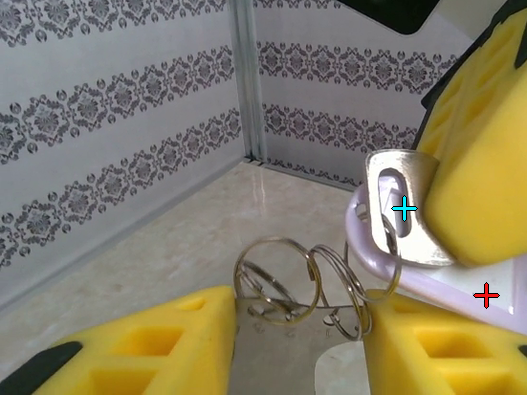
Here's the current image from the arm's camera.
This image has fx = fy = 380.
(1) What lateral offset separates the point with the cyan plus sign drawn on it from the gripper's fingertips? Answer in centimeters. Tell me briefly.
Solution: Something like 2.1 centimeters to the right.
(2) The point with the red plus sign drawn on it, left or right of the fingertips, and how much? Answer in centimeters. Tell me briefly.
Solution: It's 3.6 centimeters to the right.
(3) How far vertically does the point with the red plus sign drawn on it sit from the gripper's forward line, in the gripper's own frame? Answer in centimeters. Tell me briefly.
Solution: About 1.9 centimeters up.
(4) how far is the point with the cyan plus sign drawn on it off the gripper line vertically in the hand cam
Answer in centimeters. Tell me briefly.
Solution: Looks like 3.2 centimeters up.
